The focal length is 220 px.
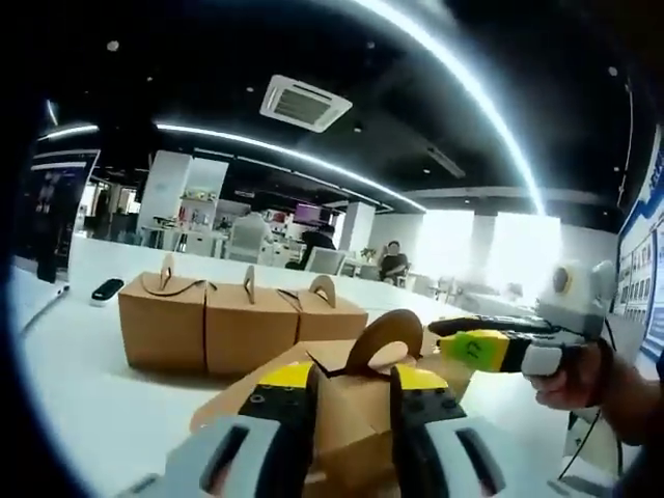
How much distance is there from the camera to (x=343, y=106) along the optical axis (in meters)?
1.906

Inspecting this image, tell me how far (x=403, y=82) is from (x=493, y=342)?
2413 millimetres

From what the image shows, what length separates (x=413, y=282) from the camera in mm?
4934

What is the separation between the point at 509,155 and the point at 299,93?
280.5 centimetres

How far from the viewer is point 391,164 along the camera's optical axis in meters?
3.567

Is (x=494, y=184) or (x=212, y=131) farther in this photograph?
(x=494, y=184)

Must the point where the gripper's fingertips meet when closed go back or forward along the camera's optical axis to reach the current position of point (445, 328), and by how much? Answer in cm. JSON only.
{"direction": "forward", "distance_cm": 4.4}

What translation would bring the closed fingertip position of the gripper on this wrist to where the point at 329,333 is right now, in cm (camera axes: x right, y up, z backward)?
(-2.0, -2.8, -12.4)

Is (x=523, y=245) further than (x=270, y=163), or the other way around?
(x=270, y=163)

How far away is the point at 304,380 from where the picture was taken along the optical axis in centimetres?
8.7

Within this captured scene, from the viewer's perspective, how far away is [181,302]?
15.4 centimetres

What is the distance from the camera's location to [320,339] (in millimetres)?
243

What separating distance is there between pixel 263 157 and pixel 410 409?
16.507 feet

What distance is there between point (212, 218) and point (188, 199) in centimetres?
59.2

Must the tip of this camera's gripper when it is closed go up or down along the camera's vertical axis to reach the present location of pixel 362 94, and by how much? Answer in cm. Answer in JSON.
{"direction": "up", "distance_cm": 195.7}

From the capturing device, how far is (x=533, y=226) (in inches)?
125.28

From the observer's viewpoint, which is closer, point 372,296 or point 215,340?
point 215,340

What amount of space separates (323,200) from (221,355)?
6010 millimetres

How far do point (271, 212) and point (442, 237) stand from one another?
4460mm

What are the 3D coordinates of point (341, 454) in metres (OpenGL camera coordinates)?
(-0.003, -0.074, -0.062)

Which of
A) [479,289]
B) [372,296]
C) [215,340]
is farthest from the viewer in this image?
[479,289]

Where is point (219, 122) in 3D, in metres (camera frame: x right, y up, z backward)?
(-2.062, 2.292, -2.478)

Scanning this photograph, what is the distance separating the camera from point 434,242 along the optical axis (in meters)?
5.015

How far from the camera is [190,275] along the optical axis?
51.0 cm

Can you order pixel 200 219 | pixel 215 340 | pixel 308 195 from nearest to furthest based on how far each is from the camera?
pixel 215 340
pixel 200 219
pixel 308 195

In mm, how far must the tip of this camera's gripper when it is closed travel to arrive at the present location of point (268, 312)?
110

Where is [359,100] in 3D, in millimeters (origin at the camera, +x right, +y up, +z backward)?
(124, 1910, -1982)
